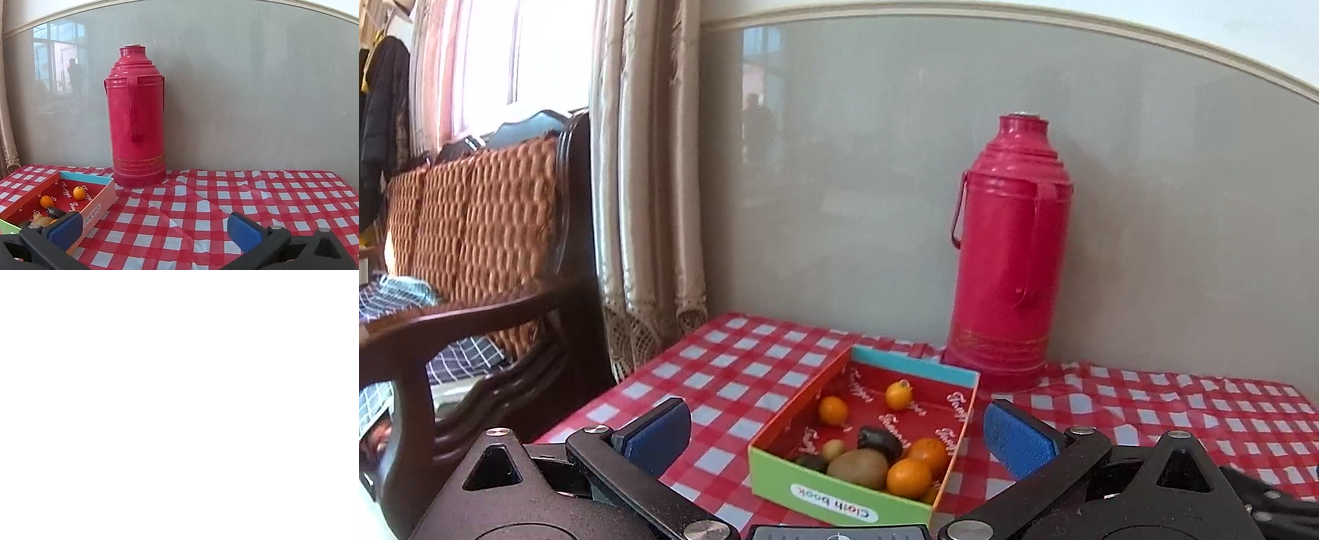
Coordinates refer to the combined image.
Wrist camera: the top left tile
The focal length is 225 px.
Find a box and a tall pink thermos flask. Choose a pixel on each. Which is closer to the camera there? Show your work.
Box: pixel (98, 199), depth: about 44.4 cm
Tall pink thermos flask: pixel (138, 119), depth: about 51.4 cm
Compare the depths: 44.4 < 51.4
Answer: box
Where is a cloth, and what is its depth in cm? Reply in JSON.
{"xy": [251, 197], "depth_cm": 50.8}
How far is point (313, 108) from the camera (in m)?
0.559
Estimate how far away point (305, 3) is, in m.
0.444
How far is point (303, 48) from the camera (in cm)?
50.5
